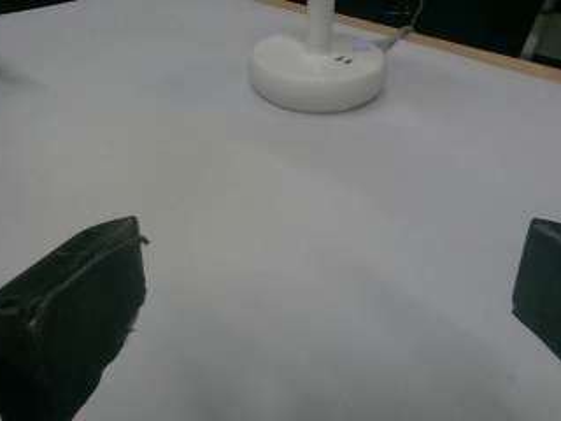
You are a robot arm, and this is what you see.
**Question:** Work out how far the spot at pixel <418, 179> is from the camera's viewpoint. [cm]
**Answer:** It's about 24.3 centimetres away.

**Question:** Which has more distance from the camera: the spot at pixel <553, 297> or the spot at pixel <263, 100>?
**Answer:** Looks like the spot at pixel <263, 100>.

**Question:** Report the depth value at the spot at pixel <186, 307>. [cm]
**Answer:** About 17.3 centimetres.

**Question:** Report the point-to-point distance between the spot at pixel <186, 307> and the spot at pixel <418, 179>. [cm]
**Answer:** 16.2 centimetres

**Question:** How far does the spot at pixel <477, 365> lie from the point of view of this shot in cm?
**Answer:** 15.3 centimetres from the camera.

**Question:** Quick one: depth of the spot at pixel <207, 35> in cm?
**Answer:** It's about 43.8 centimetres away.

**Question:** Looking at this photo, what's the depth of the spot at pixel <14, 39> in cm?
**Answer:** It's roughly 41.8 centimetres from the lens.

